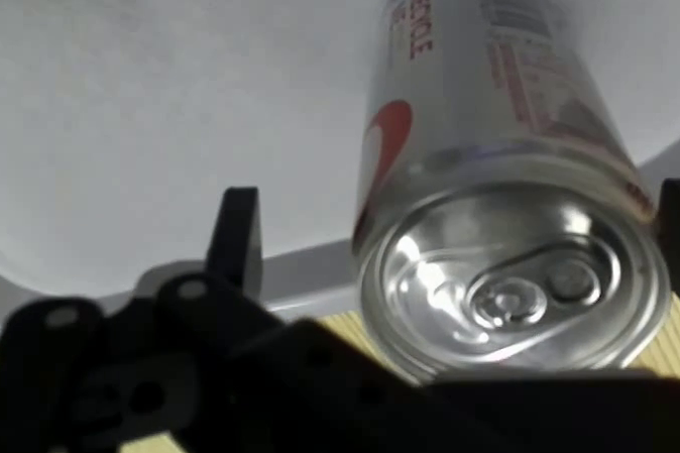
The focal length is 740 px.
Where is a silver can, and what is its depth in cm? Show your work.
Location: (513, 271)
Edges: (360, 177), (629, 160)
Size in pixels = √((629 - 360)² + (177 - 160)²) = 270 px
Real size ≈ 4.9 cm
Distance from the camera = focal length × real size / size in pixels = 740 × 4.9 / 270 = 13.4 cm
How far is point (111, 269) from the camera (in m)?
0.28
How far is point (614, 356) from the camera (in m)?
0.14
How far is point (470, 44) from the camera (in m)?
0.16
